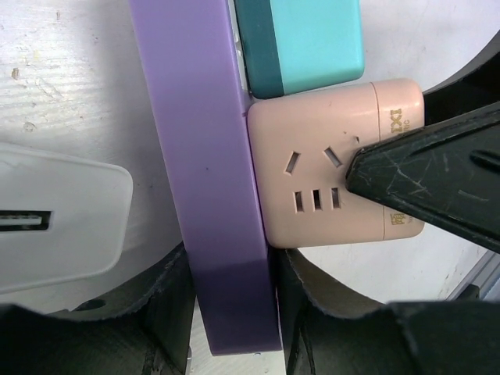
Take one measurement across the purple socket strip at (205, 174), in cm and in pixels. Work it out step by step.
Actual size ≈ 2.9 cm
Edge pixels: (169, 182), (252, 164)
Apparent size = √((252 − 169)² + (182 − 164)²) = 85 px
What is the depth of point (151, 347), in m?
0.067
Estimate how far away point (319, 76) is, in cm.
10.6
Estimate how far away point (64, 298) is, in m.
0.126
